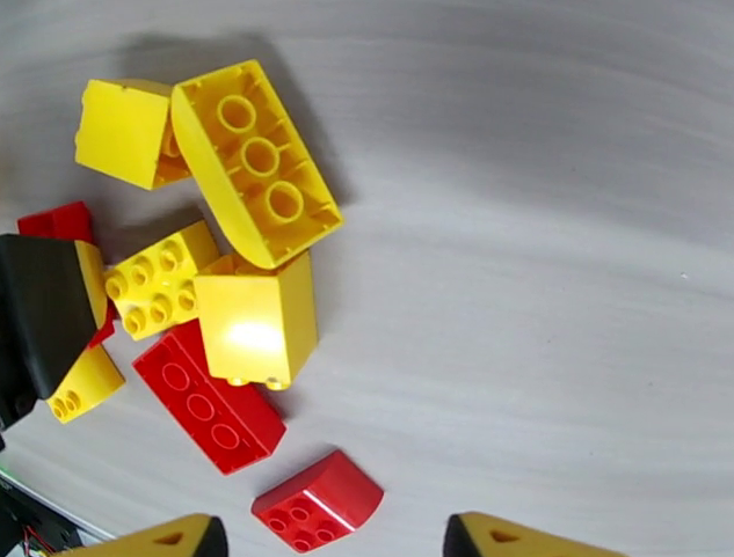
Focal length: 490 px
- What is the range offset of the small curved red brick at column 318, row 504 behind the point at column 240, row 306? In m, please.
- 0.039 meters
- At what distance from the camera does the long red brick at column 206, row 398 appear? In m, please.
- 0.183 meters
- depth of the point at column 176, row 2
In m, please.
- 0.154 meters
- Is the camera more than 0.3 meters away from the point at column 62, row 30? Write 1 for yes and 0 for no.
- 0
- If I'm looking through this camera, how far away is the point at column 224, row 369? In m, please.
- 0.164 meters
